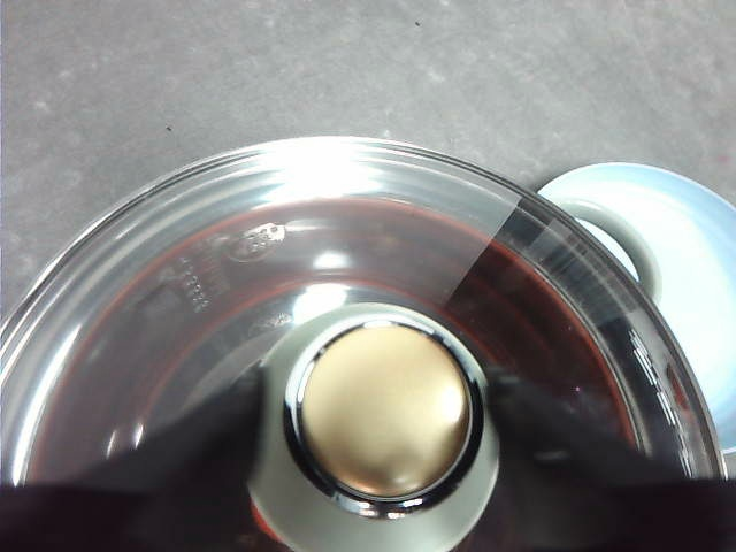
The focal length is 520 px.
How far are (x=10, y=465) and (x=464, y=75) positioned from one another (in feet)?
1.299

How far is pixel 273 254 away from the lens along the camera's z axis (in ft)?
0.716

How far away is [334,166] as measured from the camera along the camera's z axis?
0.706 feet

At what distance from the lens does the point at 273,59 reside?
415 mm

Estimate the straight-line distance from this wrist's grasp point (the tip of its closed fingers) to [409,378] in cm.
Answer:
1.5

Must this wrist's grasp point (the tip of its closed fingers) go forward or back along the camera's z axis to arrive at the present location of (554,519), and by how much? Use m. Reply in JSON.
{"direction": "back", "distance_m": 0.034}

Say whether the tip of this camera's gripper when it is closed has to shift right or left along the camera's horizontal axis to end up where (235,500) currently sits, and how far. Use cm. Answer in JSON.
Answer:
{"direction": "left", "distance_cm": 3.1}

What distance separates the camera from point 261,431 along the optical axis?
12.3 centimetres

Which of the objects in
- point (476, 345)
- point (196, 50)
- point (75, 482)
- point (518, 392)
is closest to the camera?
point (75, 482)

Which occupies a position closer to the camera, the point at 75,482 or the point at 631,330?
the point at 75,482

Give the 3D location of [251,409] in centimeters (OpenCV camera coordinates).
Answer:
(-2.8, 3.0, 11.8)

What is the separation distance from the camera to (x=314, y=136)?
0.387 m

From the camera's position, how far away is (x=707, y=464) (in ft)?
0.593

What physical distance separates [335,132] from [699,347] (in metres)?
0.293

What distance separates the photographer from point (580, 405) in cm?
20.3

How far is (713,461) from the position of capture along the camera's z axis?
0.594 feet

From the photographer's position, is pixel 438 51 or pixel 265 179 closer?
pixel 265 179

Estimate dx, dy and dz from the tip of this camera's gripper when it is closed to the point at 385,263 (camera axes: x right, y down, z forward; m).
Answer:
(0.004, -0.032, 0.093)

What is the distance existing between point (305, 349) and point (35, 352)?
0.362 feet

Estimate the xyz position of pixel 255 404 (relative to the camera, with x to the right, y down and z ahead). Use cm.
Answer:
(-2.9, 3.1, 12.6)

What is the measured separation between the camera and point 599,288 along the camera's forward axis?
203 mm

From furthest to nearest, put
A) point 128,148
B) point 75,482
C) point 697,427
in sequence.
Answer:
point 128,148
point 697,427
point 75,482

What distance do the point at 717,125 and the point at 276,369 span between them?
0.461m

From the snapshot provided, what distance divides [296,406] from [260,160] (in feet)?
0.411

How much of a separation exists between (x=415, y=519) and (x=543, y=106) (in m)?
0.381

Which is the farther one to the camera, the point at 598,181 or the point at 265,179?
the point at 598,181

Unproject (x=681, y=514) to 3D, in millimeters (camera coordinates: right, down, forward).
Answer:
(38, 29, 64)
